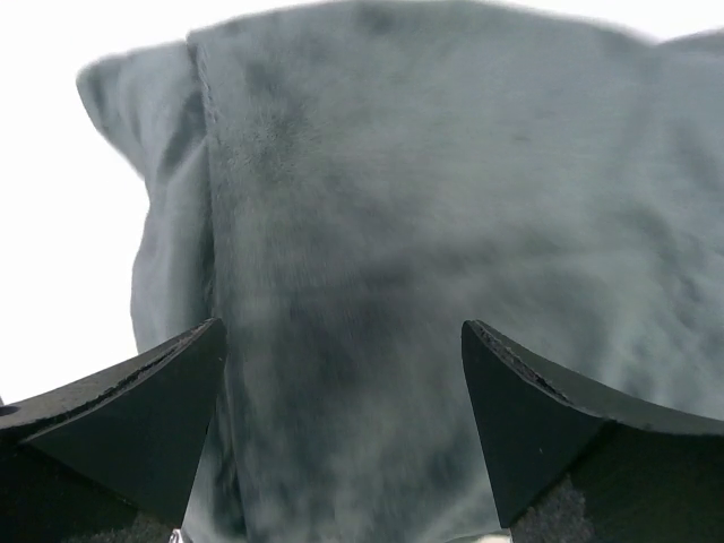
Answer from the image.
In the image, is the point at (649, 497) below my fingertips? yep
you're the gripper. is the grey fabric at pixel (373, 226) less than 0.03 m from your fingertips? nope
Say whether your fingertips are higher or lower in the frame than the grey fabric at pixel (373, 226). lower
